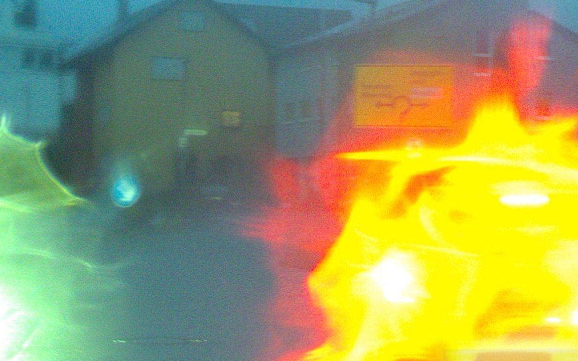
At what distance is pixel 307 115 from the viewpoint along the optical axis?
106 feet

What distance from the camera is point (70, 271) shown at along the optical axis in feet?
123

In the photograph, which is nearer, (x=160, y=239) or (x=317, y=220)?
(x=317, y=220)

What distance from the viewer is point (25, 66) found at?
76896 millimetres

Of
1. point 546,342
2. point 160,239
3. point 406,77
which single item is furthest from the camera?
point 160,239

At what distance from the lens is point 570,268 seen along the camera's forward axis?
8266mm

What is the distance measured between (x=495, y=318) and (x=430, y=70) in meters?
23.9

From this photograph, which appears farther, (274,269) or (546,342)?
(274,269)

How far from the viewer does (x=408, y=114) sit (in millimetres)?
32082

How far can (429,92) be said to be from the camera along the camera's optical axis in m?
32.0

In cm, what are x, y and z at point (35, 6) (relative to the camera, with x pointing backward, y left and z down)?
(-8066, 1177, -803)

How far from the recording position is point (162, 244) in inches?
1488

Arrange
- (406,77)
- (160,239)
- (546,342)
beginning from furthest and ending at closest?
(160,239) → (406,77) → (546,342)

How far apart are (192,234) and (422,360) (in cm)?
2948

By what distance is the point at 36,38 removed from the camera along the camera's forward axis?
77005 mm

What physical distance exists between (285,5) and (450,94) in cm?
348

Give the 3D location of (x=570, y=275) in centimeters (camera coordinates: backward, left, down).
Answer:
(-825, -136, 45)

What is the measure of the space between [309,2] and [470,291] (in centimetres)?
2380

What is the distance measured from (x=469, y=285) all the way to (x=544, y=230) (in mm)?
453

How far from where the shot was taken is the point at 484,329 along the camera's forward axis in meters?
8.32

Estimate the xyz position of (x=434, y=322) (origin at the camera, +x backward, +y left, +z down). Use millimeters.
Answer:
(-8457, -716, 695)

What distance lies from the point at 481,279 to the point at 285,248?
2381cm

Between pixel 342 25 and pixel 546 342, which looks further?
pixel 342 25
